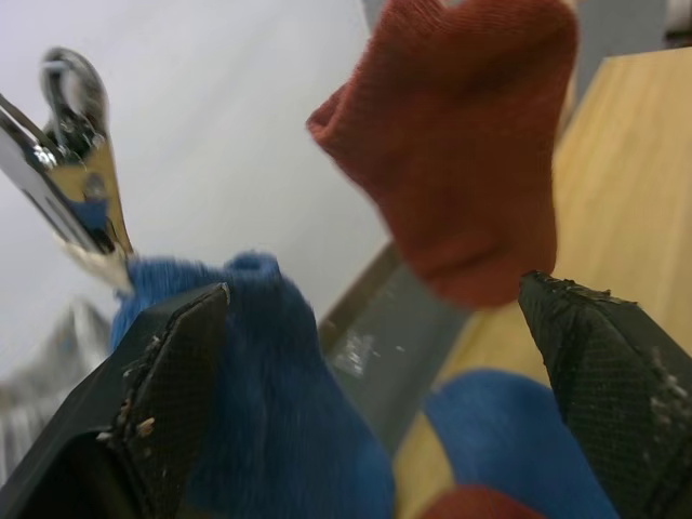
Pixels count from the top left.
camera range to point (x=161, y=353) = 6.8 centimetres
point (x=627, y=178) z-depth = 30.7 centimetres
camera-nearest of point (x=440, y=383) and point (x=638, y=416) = Point (x=638, y=416)
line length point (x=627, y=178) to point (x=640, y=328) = 29.3 centimetres
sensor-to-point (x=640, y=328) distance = 7.0 centimetres
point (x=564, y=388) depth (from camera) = 8.5 centimetres
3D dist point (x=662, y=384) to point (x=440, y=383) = 21.3 centimetres
